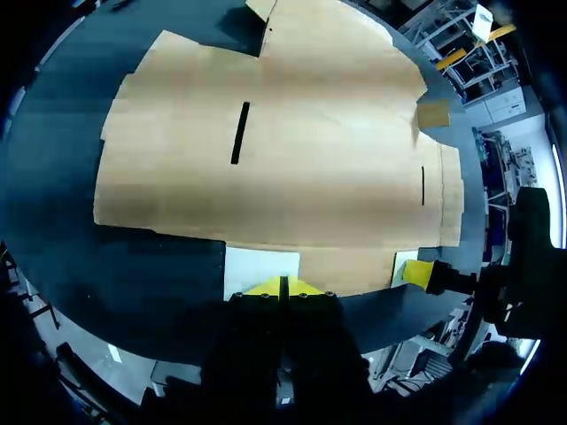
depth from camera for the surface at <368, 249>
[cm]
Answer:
13.5 cm
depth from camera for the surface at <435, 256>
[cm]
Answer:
17.0 cm
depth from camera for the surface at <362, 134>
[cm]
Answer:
14.5 cm
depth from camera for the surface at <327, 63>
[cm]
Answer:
14.3 cm
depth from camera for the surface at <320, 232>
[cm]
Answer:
12.3 cm
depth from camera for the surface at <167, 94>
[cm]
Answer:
9.7 cm
